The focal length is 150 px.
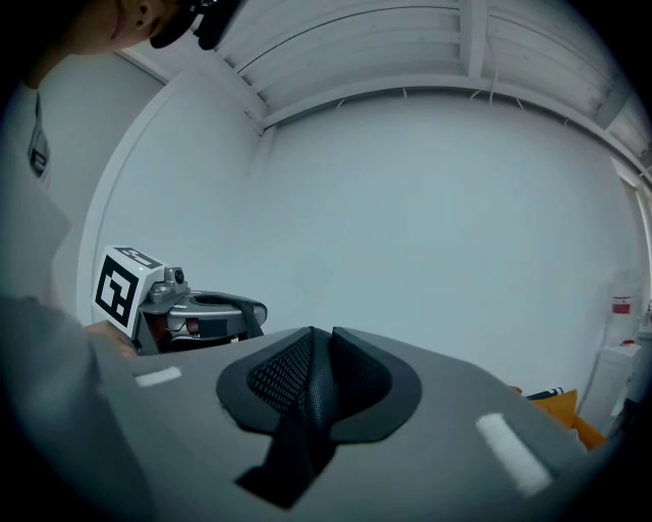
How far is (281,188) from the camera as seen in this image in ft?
3.71

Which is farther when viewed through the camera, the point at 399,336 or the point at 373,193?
the point at 373,193

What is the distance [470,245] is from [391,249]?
40.2 cm

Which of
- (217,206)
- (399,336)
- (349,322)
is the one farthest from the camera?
(217,206)

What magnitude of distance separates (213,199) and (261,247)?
540 mm

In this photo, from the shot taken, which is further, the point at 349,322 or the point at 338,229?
the point at 338,229

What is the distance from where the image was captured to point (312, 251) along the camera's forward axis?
0.93m

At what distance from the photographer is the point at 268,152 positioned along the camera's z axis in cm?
128.1

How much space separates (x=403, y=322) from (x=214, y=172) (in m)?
1.62

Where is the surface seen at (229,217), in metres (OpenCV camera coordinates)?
(-0.801, -0.334, 1.124)

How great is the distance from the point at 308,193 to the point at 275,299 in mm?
759

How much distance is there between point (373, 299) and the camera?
751 mm

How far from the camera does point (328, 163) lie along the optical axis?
1.00 metres

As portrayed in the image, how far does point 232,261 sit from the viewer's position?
3.923ft

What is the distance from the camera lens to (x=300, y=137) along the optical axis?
117.9 cm

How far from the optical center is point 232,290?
1.14m

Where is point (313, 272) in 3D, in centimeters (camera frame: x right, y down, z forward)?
(-8.2, 8.6, 90.9)

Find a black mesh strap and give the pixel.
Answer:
(305,408)
